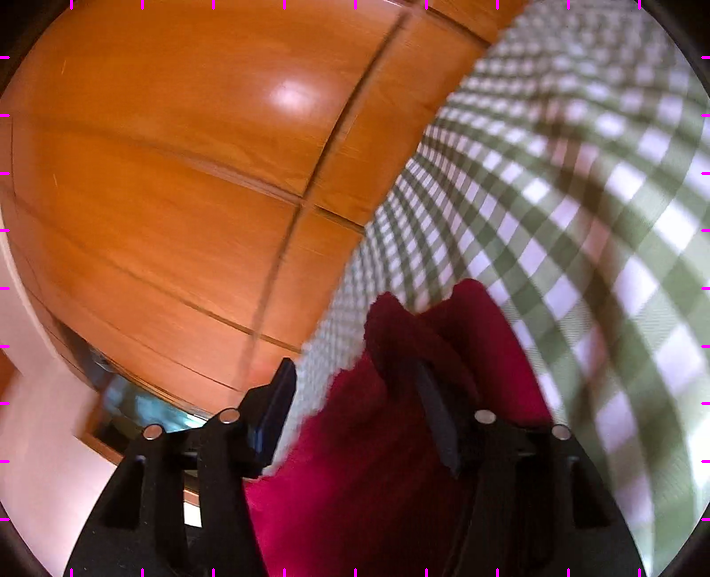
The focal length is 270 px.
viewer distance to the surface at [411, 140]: 375 millimetres
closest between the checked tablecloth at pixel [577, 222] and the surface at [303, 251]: the checked tablecloth at pixel [577, 222]
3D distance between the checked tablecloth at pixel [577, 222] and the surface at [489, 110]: 183 millimetres
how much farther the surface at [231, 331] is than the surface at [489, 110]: 496 millimetres
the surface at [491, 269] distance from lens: 151 millimetres
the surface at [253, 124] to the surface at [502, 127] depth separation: 214 millimetres
